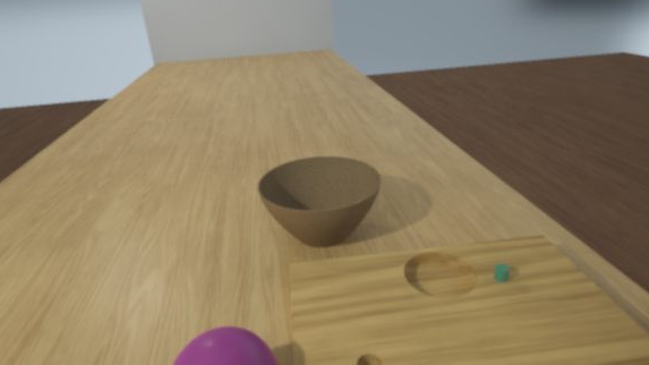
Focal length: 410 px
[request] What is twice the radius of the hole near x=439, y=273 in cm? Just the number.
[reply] 5
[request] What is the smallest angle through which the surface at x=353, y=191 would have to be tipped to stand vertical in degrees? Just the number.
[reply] 30
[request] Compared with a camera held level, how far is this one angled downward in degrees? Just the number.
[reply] 26
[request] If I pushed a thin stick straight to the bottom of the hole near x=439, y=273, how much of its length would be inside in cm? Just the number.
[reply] 1
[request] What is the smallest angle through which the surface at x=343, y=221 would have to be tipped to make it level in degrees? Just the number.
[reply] 65
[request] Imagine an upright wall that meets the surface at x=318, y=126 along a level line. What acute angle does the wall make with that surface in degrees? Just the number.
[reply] 90
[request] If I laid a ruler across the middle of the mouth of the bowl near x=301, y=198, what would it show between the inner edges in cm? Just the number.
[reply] 11
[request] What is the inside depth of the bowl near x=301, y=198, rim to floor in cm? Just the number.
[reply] 5
